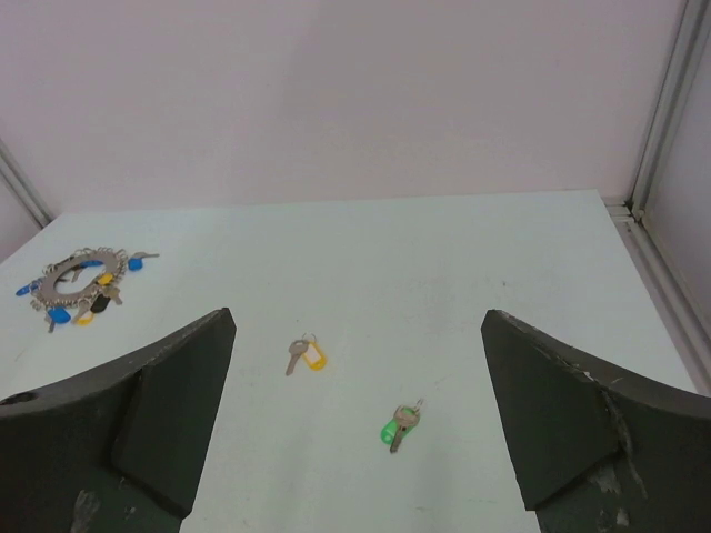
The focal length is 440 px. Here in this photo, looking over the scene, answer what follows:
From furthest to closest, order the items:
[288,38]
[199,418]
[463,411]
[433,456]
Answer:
[288,38]
[463,411]
[433,456]
[199,418]

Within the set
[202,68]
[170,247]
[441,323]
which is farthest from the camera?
[170,247]

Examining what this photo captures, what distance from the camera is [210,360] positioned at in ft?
0.418

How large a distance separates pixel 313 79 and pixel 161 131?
11.84 inches

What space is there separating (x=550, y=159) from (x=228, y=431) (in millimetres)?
615

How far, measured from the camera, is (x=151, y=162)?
81.0 centimetres

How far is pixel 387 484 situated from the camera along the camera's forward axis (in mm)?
408

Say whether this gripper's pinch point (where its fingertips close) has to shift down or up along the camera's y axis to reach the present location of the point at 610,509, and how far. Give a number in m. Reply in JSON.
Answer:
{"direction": "down", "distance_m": 0.026}

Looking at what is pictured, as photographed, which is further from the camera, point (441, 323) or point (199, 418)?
point (441, 323)

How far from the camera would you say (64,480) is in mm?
66

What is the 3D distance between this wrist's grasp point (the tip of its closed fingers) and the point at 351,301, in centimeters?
45.6

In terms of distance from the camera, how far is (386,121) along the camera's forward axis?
693 millimetres

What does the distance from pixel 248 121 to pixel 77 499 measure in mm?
730

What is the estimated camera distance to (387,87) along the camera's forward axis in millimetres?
657

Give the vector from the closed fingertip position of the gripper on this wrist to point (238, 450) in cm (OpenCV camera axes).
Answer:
(-12.8, 17.5, 30.8)

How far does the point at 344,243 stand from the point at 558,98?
38.6 cm

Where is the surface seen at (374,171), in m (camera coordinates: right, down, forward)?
(0.025, -0.170, 0.755)

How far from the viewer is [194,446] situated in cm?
11.5

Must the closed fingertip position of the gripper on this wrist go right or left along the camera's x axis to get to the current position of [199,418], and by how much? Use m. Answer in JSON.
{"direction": "left", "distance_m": 0.043}

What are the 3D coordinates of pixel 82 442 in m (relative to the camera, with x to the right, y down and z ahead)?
(-0.045, 0.028, 0.070)

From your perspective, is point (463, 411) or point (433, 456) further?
point (463, 411)

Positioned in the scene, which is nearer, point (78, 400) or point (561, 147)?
point (78, 400)

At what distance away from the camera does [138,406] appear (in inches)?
3.41

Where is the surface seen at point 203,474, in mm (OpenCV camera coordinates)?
(-160, 210, 441)

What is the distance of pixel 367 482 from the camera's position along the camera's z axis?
413 millimetres

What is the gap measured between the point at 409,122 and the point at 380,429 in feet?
1.537

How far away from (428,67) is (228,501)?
605 mm
